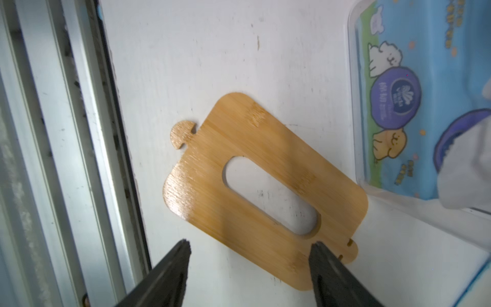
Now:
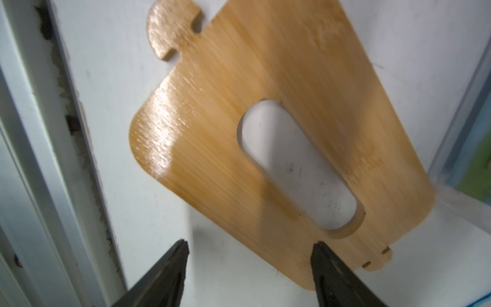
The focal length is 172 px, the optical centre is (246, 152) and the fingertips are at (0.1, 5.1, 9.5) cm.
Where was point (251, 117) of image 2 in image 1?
[229, 167]
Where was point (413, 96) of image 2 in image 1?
[321, 135]
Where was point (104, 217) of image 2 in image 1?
[145, 254]
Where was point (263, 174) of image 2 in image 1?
[245, 201]
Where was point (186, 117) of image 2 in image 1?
[192, 175]
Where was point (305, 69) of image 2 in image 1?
[252, 137]
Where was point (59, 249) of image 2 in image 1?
[116, 285]
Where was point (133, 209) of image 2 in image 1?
[165, 242]
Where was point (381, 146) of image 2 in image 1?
[311, 167]
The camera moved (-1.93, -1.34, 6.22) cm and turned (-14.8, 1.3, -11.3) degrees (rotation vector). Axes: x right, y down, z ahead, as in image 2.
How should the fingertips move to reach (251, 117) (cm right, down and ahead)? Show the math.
Match in image 1: (229, 167)
Lens distortion: small
Without the rotation = (229, 167) rotated by (14.8, -1.3, 11.3) degrees = (227, 118)
Parallax in x = 227 − 251 = -24 px
Pixels from centre = 227 − 246 = -19 px
Depth = (focal length × move right − pixels from centre × move ahead) ÷ parallax = (172 × (-1.93) − (-19) × 6.22) ÷ (-24) = (-331.96 − (-118.18)) ÷ (-24) = -213.78 ÷ (-24) = 8.9 cm
Right of the camera = (x − centre x) × depth ÷ focal length = (251 − 246) × 8.9 ÷ 172 = 0.3 cm
Down from the camera = (y − centre y) × depth ÷ focal length = (117 − 152) × 8.9 ÷ 172 = -1.8 cm
From the fingertips = (right, down, depth) − fingertips = (0.3, -1.8, 8.9) − (0.1, 5.1, 9.5) = (0.2, -6.9, -0.6) cm
If I closed now, would that point be between the fingertips? no
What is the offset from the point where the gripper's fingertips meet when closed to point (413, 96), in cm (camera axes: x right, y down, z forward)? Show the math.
Match in image 1: (321, 135)
Lens distortion: small
Without the rotation = (321, 135) rotated by (14.8, -1.3, 11.3) degrees = (326, 104)
Parallax in x = 326 − 413 = -87 px
Pixels from centre = 326 − 246 = 80 px
Depth = (focal length × move right − pixels from centre × move ahead) ÷ parallax = (172 × (-1.93) − 80 × 6.22) ÷ (-87) = (-331.96 − 497.6) ÷ (-87) = -829.56 ÷ (-87) = 9.5 cm
Right of the camera ≈ 9.3 cm
Down from the camera ≈ -2.9 cm
From the fingertips = (right, down, depth) − fingertips = (9.3, -2.9, 9.5) − (0.1, 5.1, 9.5) = (9.2, -8.0, 0.0) cm
If I closed now, would that point be between the fingertips? no
